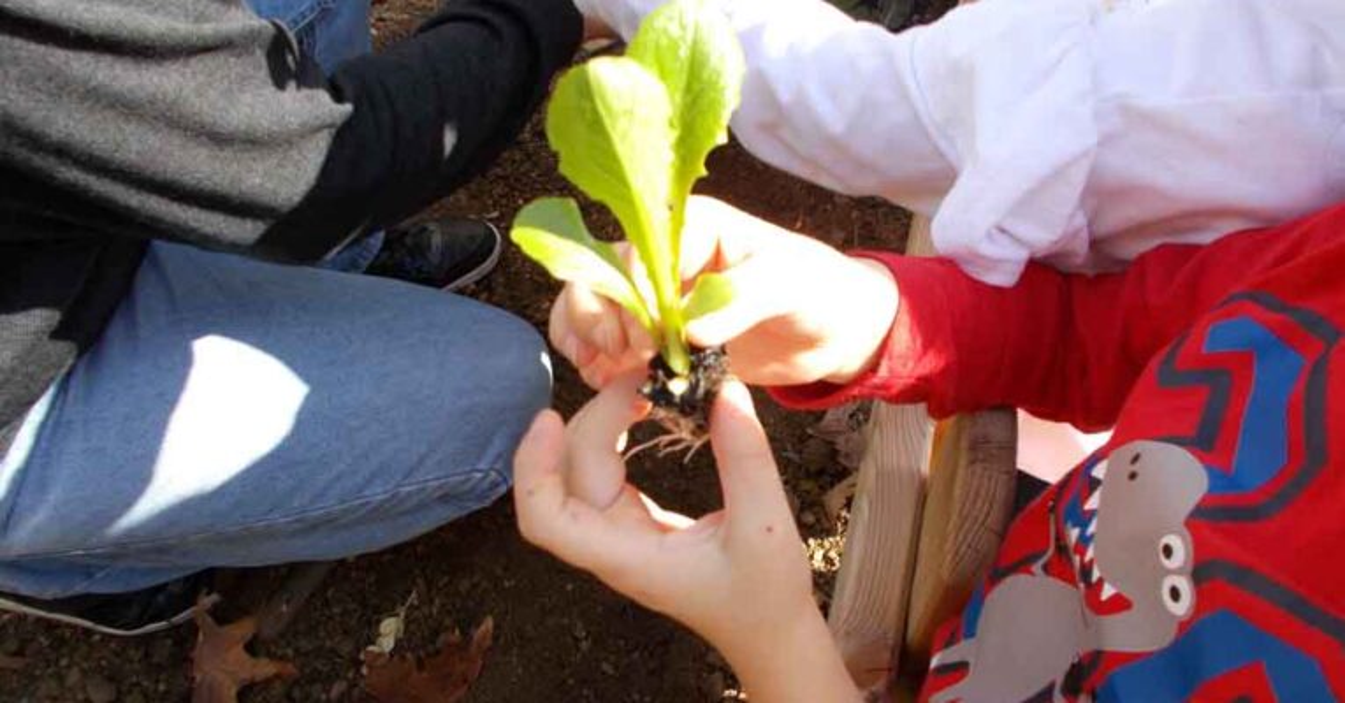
> Report the point-to-point distance between the plant root located at (683,403) and the green leaf located at (621,155). Use cm. Leave out the unit.
13.5
> Check whether the width of the plant root located at (683,403) is under 1.5 cm.
No
> how long is the green leaf located at (621,155)
Use cm. Leave out the unit.
9.1
> What would the plant root located at (683,403) measure tip to tip, in cm? Leave out the unit.
4.7
> Jaw opening for the green leaf located at (621,155), in cm? Leave out the unit.
4.0
